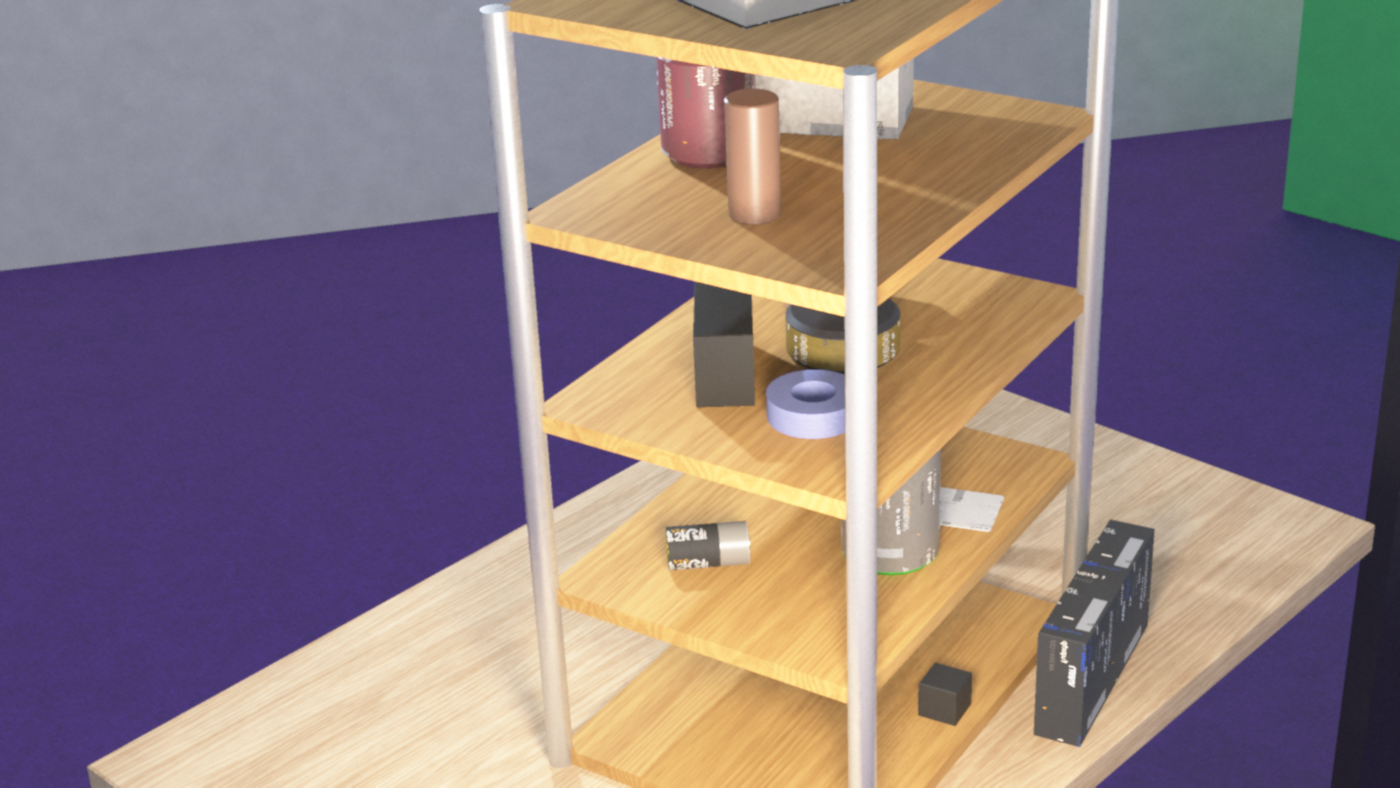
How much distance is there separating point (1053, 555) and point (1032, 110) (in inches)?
18.63

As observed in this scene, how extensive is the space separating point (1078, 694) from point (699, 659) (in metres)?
0.32

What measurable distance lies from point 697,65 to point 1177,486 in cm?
75.6

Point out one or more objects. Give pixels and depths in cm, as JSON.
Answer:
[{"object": "block", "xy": [945, 694], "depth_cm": 162.9}]

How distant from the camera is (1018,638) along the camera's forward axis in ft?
5.71

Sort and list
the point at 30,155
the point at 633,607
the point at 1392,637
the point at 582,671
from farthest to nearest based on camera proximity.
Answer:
the point at 30,155
the point at 1392,637
the point at 582,671
the point at 633,607

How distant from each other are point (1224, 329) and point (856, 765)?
2.98m

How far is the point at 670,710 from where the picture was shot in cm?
167.2

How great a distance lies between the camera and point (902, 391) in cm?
150.2

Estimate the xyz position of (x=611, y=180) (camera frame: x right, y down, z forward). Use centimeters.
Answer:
(-6.3, -15.1, 148.2)

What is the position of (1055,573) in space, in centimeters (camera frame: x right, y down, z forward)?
(31.4, 15.9, 184.9)

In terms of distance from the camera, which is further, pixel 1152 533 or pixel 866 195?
pixel 1152 533

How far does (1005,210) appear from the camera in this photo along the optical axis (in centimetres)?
482.5

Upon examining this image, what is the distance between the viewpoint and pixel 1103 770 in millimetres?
1634

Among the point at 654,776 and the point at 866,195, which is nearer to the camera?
the point at 866,195

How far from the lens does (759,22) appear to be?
4.282 ft

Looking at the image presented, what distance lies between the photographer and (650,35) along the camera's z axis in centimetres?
129.6

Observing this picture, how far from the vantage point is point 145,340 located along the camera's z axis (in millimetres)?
4399
